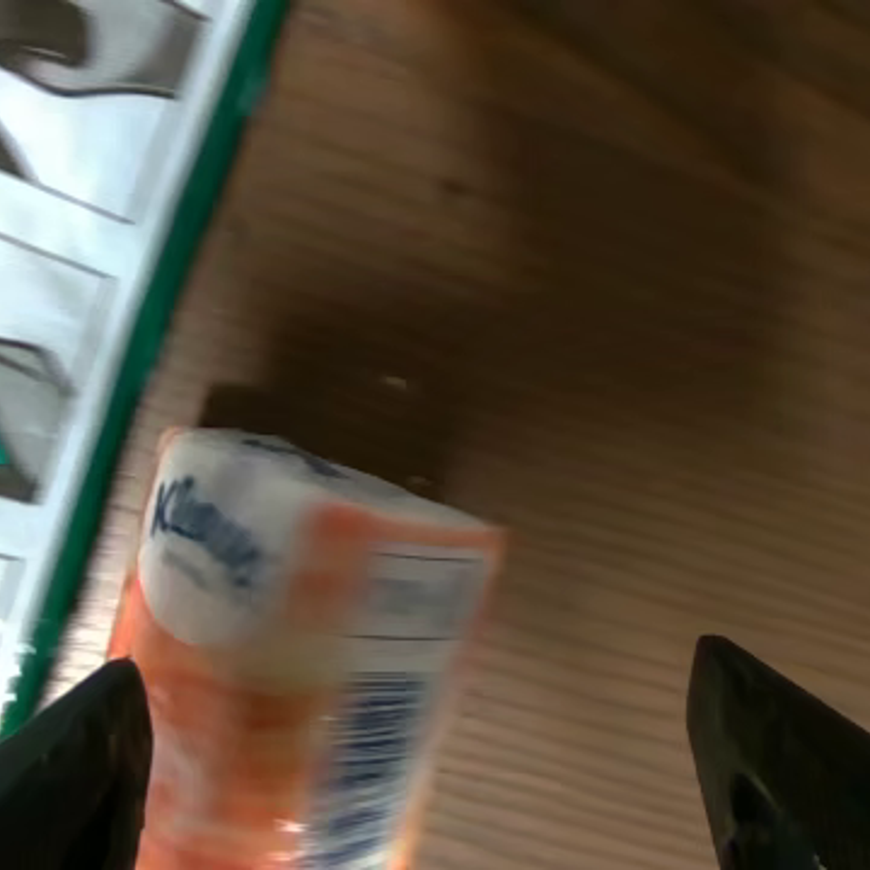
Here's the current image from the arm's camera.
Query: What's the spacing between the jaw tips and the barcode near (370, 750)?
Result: 1.1 cm
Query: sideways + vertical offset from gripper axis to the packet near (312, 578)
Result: left 1.0 cm, then up 1.5 cm
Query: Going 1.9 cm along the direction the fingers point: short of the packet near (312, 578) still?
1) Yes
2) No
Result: 2)
